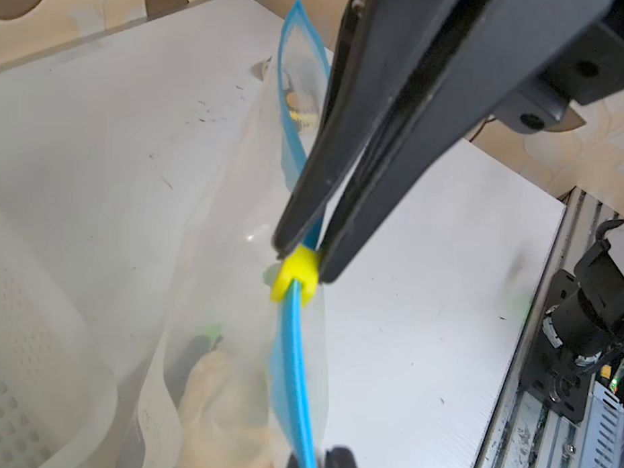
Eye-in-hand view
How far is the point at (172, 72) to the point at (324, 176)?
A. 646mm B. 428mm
A.
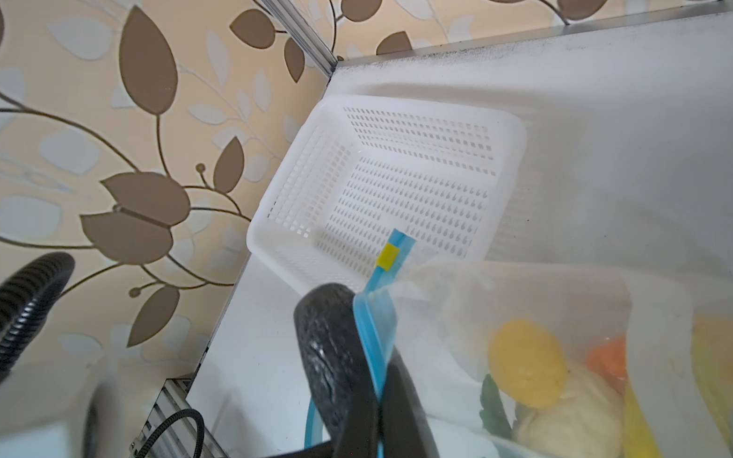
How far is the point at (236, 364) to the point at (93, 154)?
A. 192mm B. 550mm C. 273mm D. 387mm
D.
